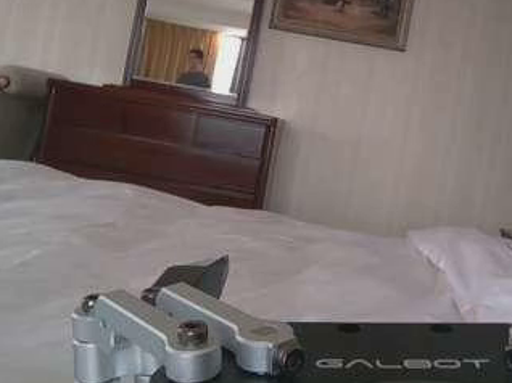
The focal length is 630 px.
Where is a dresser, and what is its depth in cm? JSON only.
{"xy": [158, 139], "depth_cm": 316.2}
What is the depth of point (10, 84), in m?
2.89
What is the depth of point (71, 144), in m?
3.14
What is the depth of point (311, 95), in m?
3.67
